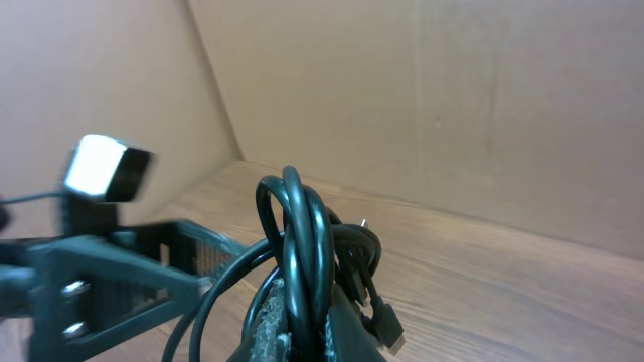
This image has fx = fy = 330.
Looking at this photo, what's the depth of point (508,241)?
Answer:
The camera is 65 cm from point (508,241).
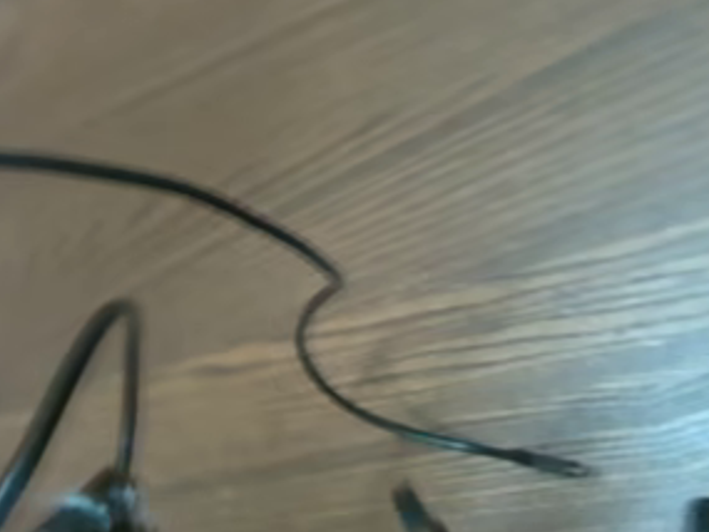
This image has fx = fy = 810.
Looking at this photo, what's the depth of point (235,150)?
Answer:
The camera is 55 cm from point (235,150).
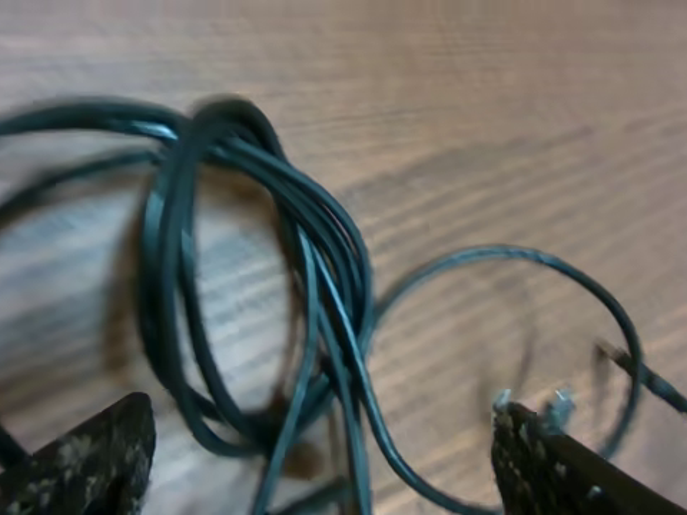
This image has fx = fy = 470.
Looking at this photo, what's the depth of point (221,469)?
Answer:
The camera is 15 cm from point (221,469).
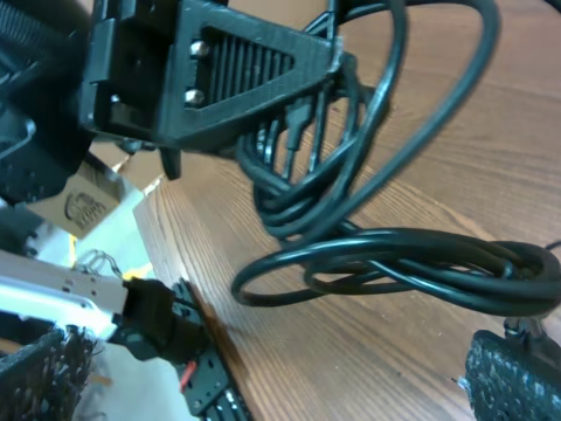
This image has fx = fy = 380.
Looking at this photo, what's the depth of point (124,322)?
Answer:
The camera is 46 cm from point (124,322).
